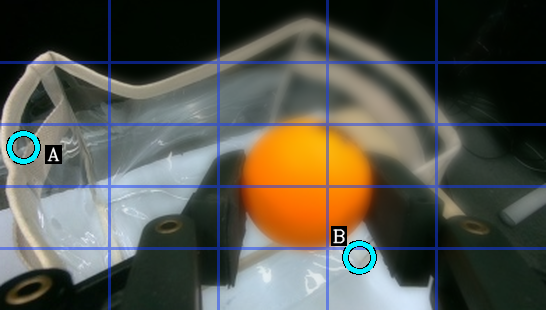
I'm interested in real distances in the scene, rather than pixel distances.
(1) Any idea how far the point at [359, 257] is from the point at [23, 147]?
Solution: about 0.33 metres
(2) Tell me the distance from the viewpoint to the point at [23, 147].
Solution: about 0.18 metres
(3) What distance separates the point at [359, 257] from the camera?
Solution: about 0.36 metres
